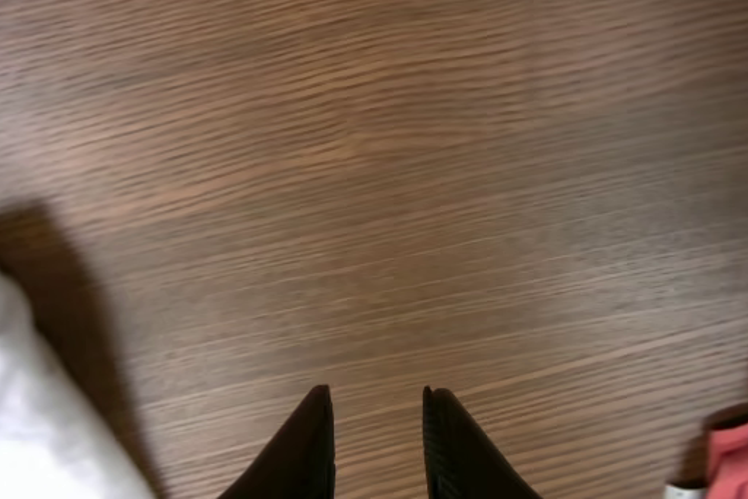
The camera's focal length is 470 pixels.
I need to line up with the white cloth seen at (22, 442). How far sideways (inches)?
6.2 inches left
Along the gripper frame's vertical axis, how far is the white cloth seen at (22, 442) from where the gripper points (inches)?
3.6 inches down
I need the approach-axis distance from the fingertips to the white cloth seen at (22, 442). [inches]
around 2.8 inches
